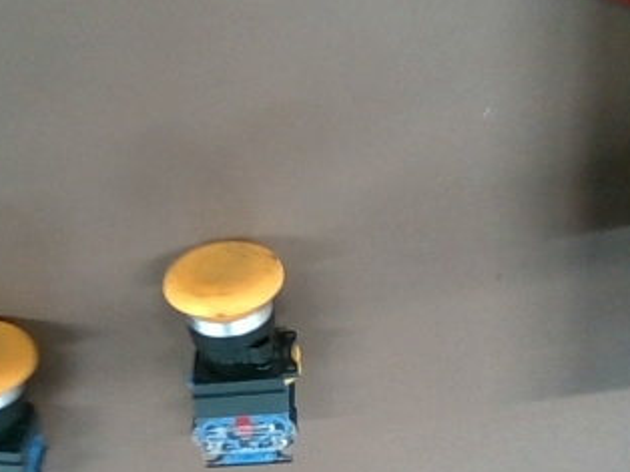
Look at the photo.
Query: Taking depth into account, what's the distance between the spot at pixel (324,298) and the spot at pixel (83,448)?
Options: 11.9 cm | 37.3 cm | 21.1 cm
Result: 11.9 cm
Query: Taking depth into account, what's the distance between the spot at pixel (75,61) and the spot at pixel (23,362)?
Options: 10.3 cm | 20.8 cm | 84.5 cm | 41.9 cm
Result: 10.3 cm
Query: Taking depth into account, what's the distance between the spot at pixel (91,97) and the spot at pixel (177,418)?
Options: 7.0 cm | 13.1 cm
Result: 13.1 cm
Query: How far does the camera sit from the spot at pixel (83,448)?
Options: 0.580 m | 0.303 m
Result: 0.303 m
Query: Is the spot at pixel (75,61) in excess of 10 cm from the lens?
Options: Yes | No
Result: Yes
